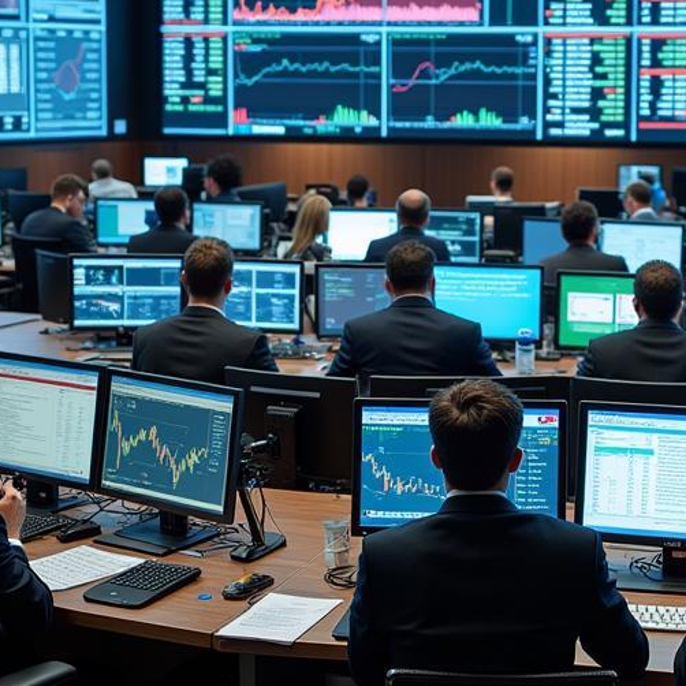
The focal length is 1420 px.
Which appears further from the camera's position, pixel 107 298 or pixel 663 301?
pixel 107 298

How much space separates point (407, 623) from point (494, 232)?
647cm

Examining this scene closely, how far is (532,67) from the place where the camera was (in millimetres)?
12135

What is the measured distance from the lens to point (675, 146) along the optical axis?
39.2ft

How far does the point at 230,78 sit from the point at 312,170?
3.64 feet

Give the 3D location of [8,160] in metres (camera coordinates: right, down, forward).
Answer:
(-2.80, -1.54, 12.19)

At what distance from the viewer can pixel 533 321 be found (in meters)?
6.43

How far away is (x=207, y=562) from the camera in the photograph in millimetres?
3802

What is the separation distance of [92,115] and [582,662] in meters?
10.5

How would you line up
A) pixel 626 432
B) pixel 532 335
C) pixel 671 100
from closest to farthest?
pixel 626 432 → pixel 532 335 → pixel 671 100

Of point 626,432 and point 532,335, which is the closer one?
point 626,432

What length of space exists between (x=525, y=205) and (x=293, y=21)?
163 inches

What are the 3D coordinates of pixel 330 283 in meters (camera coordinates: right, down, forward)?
(-0.06, -0.28, 6.74)

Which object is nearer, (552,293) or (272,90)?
(552,293)

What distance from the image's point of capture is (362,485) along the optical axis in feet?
12.0

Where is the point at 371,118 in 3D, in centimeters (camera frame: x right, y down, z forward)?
(25, -199, 1258)

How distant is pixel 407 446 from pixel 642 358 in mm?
1372

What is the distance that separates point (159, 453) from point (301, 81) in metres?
9.19

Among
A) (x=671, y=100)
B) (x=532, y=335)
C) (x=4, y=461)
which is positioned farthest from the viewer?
(x=671, y=100)

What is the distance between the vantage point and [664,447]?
3.46m

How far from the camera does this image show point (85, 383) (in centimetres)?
403

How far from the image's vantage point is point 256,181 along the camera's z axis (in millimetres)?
12967

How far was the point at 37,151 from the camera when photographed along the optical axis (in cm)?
1244
